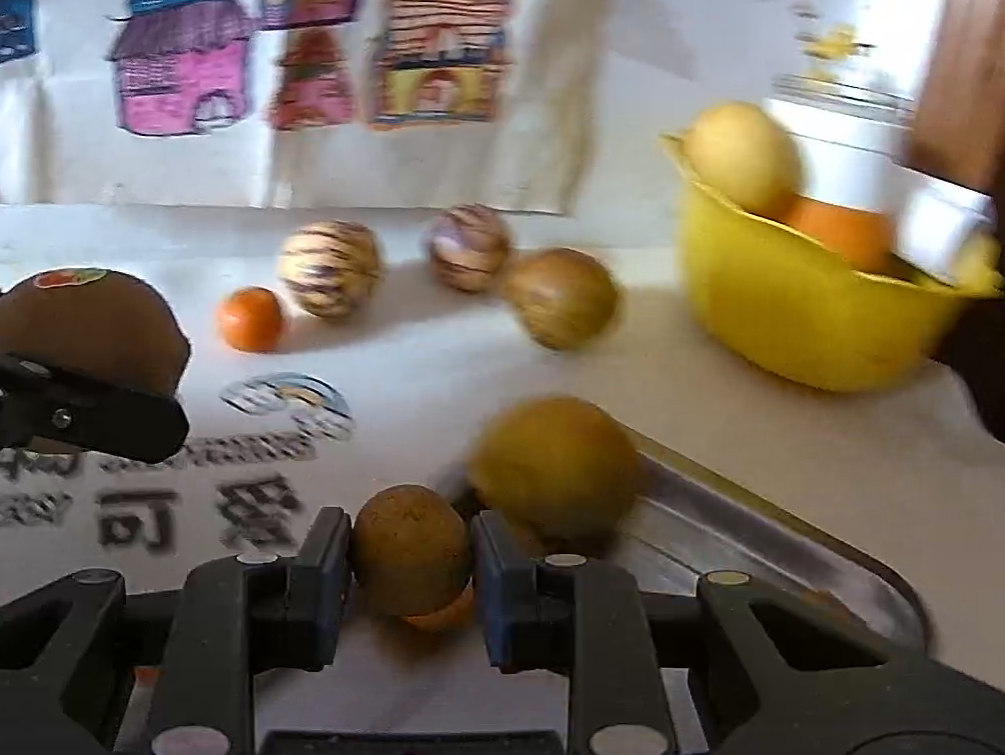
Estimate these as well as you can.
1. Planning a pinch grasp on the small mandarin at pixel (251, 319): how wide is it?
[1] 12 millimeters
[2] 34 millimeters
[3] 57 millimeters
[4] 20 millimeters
[2]
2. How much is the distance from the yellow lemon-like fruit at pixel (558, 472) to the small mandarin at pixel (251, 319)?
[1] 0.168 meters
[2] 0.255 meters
[1]
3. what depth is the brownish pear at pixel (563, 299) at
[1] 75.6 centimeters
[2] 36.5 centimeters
[2]
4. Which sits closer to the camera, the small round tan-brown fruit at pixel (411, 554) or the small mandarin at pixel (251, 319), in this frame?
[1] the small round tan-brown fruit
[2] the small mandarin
[1]
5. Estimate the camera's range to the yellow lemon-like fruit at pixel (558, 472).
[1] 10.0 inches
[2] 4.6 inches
[1]
